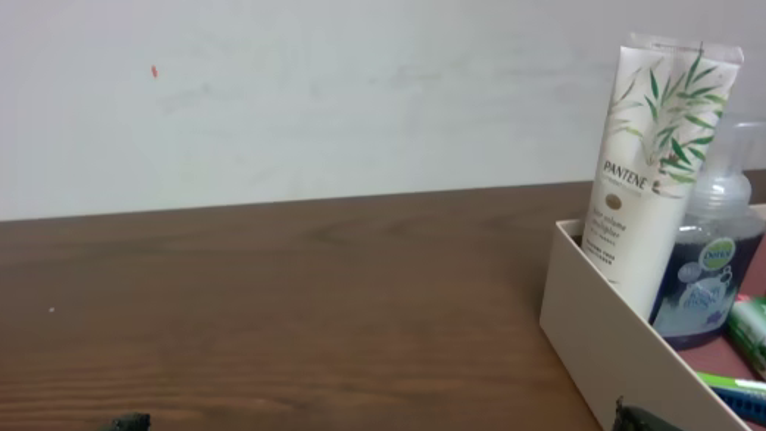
[request] If you measured the Pantene tube at (677, 74) with a tape, what would you get along its longest side?
[reply] approximately 12.7 cm
[request] Could you tell me the width of the Pantene tube at (677, 74)?
[reply] approximately 5.3 cm
[request] Depth to the box at (624, 365), please.
[reply] approximately 25.9 cm
[request] Not the pixel distance, the real one: how far is the Pantene tube at (677, 74) from the box at (624, 365)?
[reply] approximately 15.2 cm
[request] distance from camera to the Pantene tube at (677, 74)?
[reply] approximately 23.5 cm
